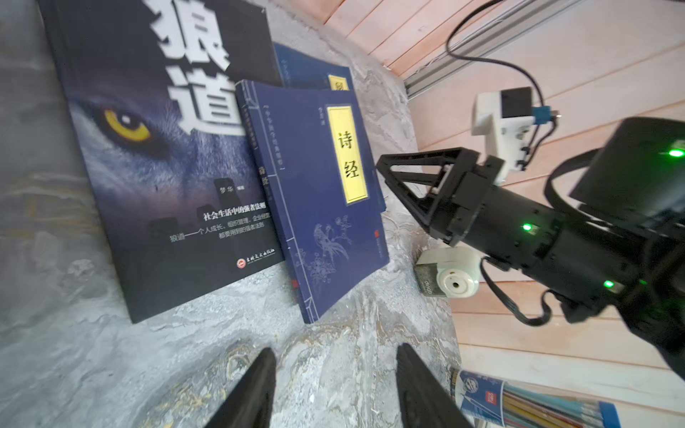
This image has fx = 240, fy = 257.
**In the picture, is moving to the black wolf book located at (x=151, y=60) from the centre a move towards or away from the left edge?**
towards

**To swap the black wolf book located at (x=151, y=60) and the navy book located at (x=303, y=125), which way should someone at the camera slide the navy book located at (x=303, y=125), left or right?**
left

